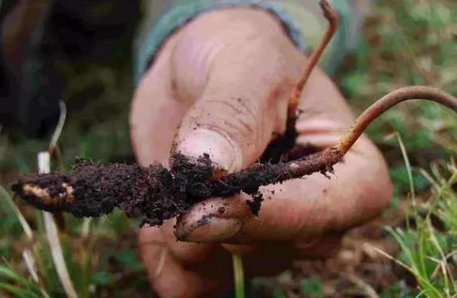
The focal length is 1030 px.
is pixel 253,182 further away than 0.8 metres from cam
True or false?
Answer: False
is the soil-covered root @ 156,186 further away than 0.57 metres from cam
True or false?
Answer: False
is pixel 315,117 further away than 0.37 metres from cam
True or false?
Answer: True
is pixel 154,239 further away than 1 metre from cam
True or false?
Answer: False
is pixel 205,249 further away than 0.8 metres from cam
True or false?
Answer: False
